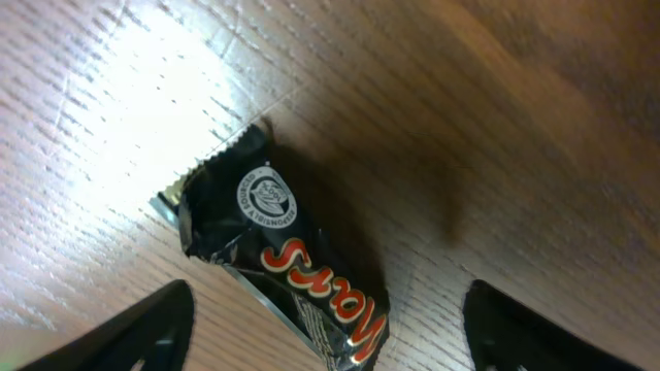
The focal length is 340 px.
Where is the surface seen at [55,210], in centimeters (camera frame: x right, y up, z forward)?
(-8.9, -0.9, 10.8)

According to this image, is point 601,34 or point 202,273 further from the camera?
point 202,273

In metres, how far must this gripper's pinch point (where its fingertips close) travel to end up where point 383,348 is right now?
0.045

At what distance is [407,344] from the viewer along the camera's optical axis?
4.79 inches

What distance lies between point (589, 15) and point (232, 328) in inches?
5.53

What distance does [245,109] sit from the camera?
0.086 metres

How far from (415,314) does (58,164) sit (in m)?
0.123

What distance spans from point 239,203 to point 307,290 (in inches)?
1.02

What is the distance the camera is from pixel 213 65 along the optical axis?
82mm

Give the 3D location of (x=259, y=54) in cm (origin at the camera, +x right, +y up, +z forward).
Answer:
(-1.6, 3.1, 7.9)

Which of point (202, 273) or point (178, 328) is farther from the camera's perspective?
point (202, 273)

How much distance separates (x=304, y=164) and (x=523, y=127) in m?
0.056

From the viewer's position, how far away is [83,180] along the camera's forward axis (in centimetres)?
10.1

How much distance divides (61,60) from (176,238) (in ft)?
0.191

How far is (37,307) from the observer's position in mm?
132

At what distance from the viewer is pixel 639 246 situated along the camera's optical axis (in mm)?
94

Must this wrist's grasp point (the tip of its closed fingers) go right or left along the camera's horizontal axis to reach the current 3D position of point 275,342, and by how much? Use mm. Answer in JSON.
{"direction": "left", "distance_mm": 19}

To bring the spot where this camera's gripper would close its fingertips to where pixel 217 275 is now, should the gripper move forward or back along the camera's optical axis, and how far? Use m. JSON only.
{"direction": "forward", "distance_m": 0.020}

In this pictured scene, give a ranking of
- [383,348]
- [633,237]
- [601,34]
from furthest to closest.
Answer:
[383,348] > [633,237] > [601,34]

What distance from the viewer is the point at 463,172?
0.291 ft

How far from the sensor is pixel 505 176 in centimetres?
8.8

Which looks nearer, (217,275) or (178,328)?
(178,328)

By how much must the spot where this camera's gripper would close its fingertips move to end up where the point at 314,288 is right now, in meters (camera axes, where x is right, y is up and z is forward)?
(-0.003, 0.010, -0.015)

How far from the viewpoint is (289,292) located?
8.2 centimetres

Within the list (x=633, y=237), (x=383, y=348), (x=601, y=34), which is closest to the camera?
(x=601, y=34)

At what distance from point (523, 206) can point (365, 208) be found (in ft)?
0.142

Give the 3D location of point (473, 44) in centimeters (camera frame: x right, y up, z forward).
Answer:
(3.3, 3.1, 7.4)
